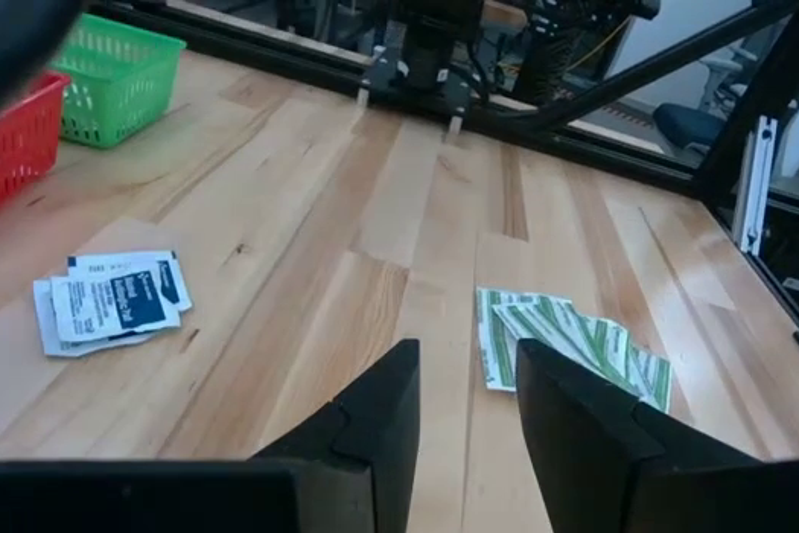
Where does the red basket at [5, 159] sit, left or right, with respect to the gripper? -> Left!
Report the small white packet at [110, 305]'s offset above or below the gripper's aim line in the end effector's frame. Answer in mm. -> Move 36 millimetres down.
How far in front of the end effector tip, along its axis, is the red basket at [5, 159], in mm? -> 165 millimetres along the approach axis.
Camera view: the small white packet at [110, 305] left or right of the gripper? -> Going by the photo, left.
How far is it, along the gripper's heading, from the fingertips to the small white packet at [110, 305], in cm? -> 11.8 centimetres or so.
